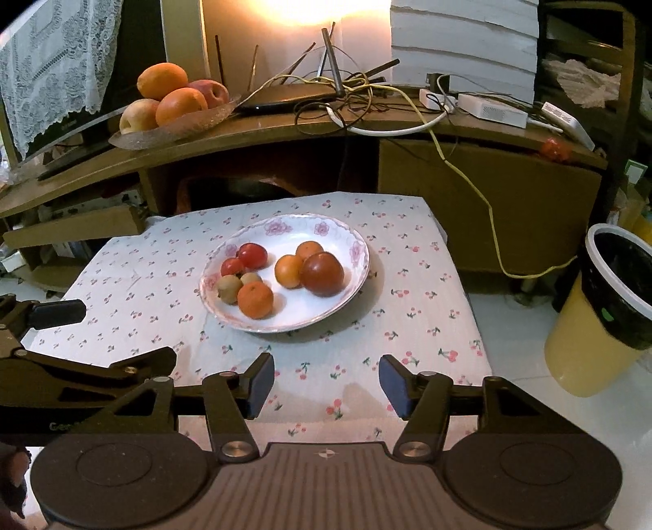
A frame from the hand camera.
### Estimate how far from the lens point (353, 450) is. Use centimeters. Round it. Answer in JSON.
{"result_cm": 6}

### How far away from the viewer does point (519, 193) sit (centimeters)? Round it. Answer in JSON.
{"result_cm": 40}

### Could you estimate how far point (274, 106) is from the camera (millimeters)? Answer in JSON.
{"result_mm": 446}

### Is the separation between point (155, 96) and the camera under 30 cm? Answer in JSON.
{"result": false}

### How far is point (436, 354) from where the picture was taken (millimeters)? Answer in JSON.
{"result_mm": 245}

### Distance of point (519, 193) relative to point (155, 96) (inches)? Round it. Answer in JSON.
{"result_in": 24}

